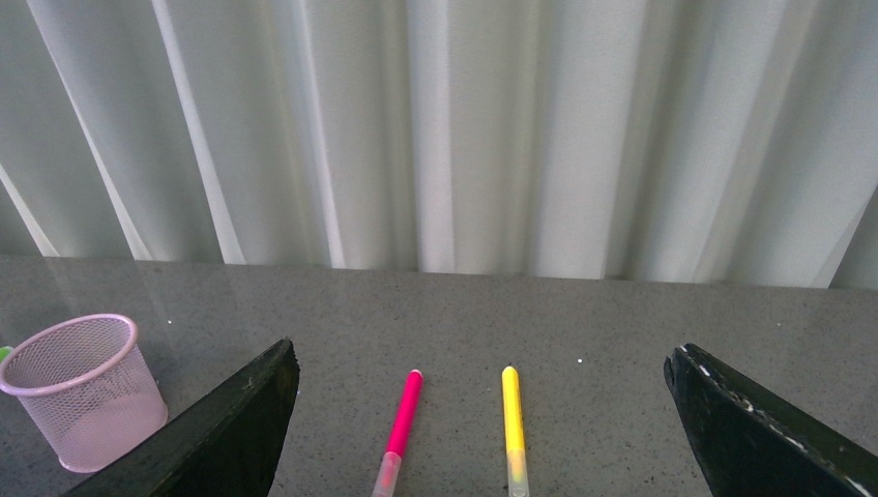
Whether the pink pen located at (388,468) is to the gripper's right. nope
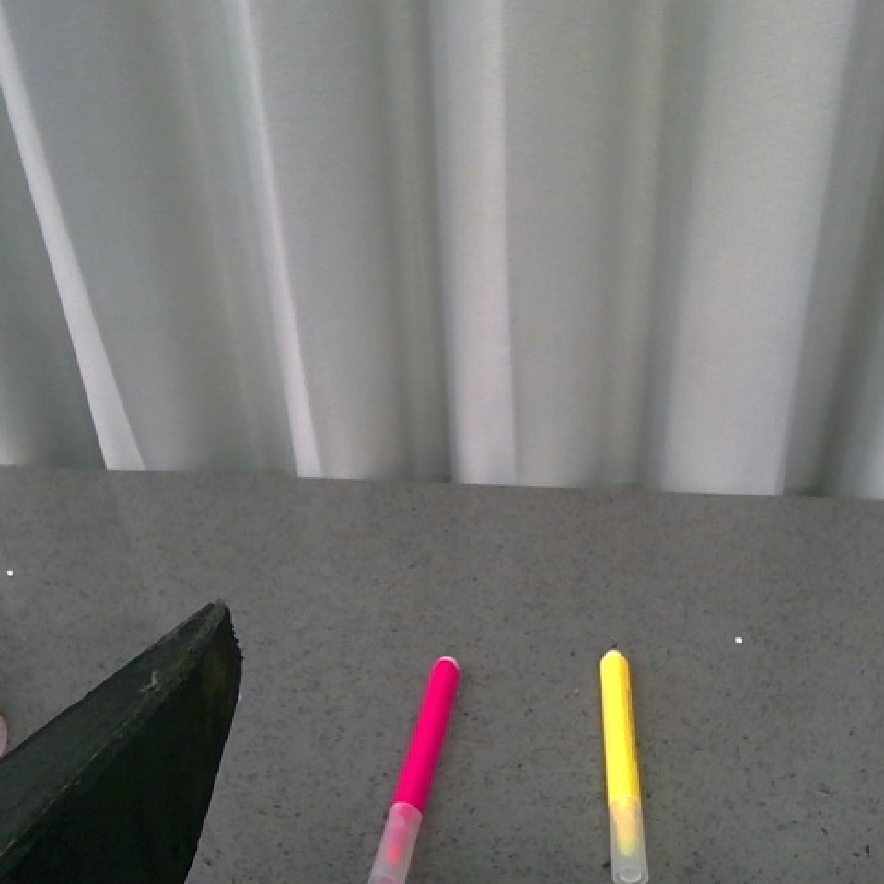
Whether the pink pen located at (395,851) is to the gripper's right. nope
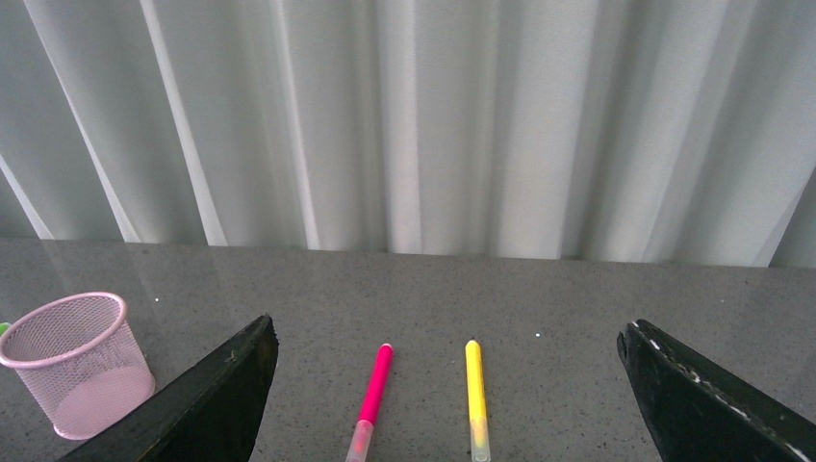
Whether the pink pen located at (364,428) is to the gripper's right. nope
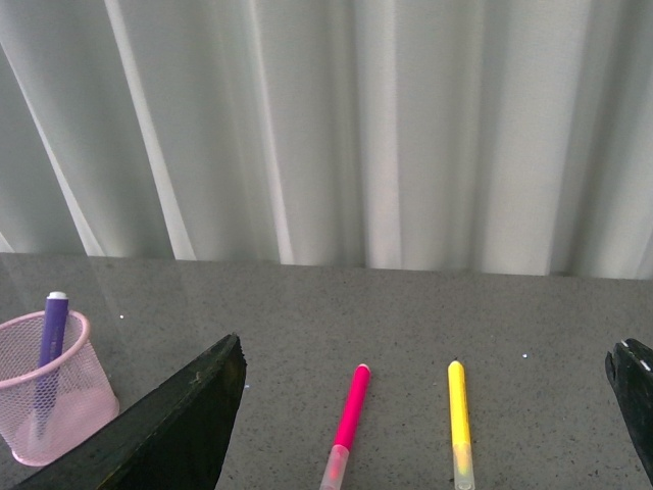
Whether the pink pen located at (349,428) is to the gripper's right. nope
